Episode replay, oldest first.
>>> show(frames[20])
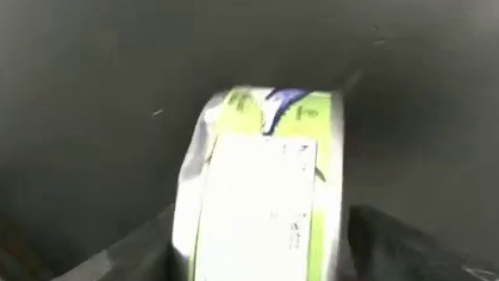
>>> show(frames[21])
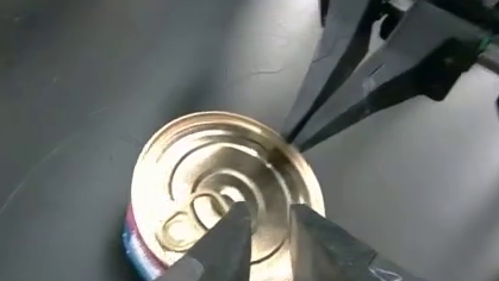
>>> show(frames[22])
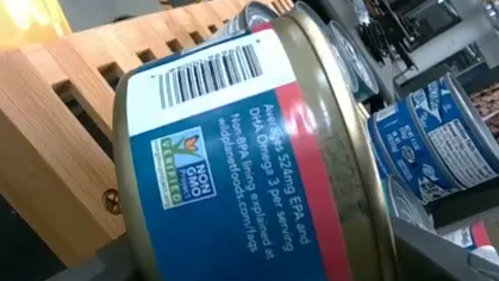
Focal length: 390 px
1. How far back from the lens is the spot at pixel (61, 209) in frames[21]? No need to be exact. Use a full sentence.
The estimated depth of the spot at pixel (61, 209) in frames[21] from the camera is 0.17m.
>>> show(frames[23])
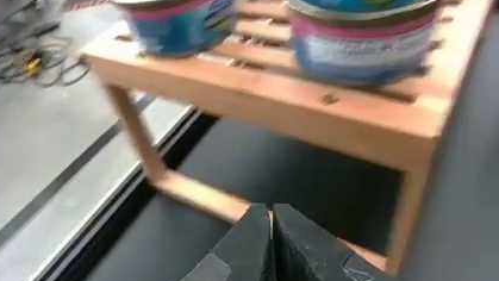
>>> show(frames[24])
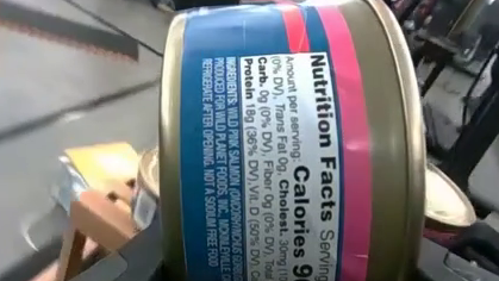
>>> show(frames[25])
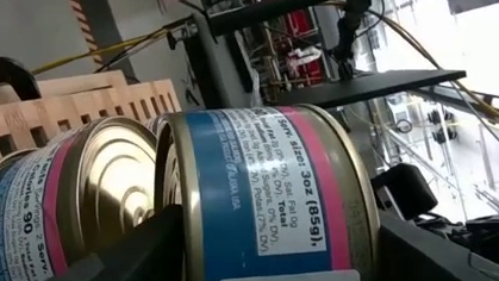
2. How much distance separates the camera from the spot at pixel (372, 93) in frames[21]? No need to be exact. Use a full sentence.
Seen from the camera, the spot at pixel (372, 93) in frames[21] lies at a depth of 0.16m.
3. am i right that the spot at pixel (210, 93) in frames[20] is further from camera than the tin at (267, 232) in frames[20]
Yes
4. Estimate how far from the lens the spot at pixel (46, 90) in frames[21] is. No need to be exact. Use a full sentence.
The spot at pixel (46, 90) in frames[21] appears at a camera distance of 0.20m.
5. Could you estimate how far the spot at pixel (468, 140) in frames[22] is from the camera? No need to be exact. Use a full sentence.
The estimated depth of the spot at pixel (468, 140) in frames[22] from the camera is 0.27m.
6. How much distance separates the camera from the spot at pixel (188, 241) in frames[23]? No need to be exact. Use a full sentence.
The spot at pixel (188, 241) in frames[23] lies at roughly 0.36m from the camera.
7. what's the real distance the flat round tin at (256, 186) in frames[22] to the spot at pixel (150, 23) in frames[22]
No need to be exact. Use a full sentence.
The distance separating the flat round tin at (256, 186) in frames[22] and the spot at pixel (150, 23) in frames[22] is roughly 0.14m.
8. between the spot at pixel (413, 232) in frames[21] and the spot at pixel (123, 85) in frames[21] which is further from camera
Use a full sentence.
Of the spot at pixel (413, 232) in frames[21] and the spot at pixel (123, 85) in frames[21], the one with the larger depth is the spot at pixel (413, 232) in frames[21].
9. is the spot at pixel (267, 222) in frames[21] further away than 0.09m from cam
Yes
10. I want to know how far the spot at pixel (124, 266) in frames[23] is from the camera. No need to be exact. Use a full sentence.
By my estimate, the spot at pixel (124, 266) in frames[23] is 0.35m from the camera.
